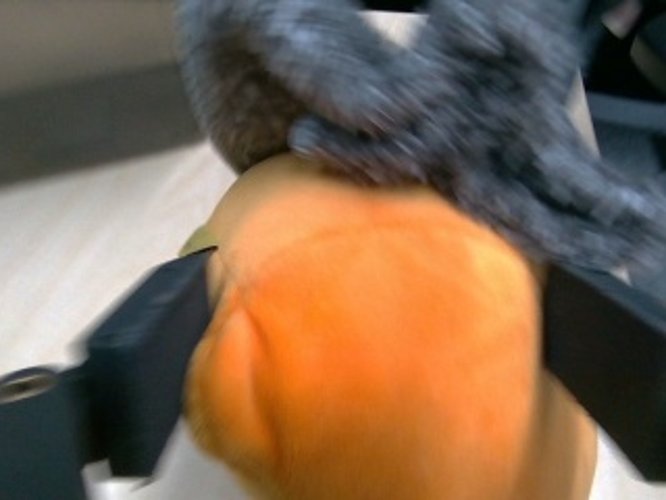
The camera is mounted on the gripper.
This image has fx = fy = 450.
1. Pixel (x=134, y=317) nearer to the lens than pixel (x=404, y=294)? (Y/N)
Y
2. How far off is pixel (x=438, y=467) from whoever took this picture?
0.076m
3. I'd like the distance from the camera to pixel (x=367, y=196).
0.102m
